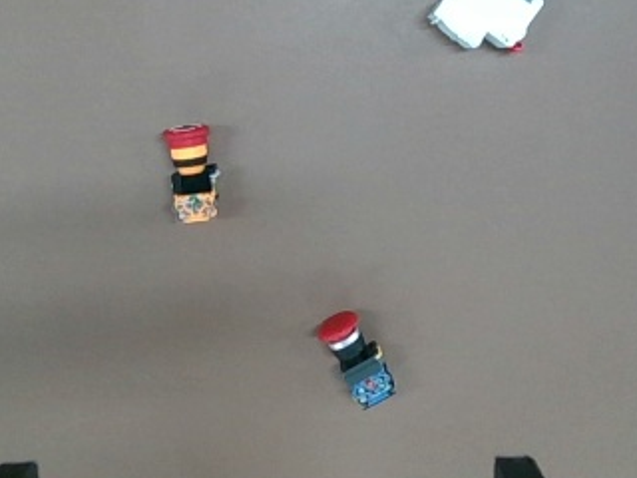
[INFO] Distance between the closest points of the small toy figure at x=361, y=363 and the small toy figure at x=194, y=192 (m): 0.131 metres
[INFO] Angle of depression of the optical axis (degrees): 77 deg
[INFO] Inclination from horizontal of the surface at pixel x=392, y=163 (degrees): 0 deg
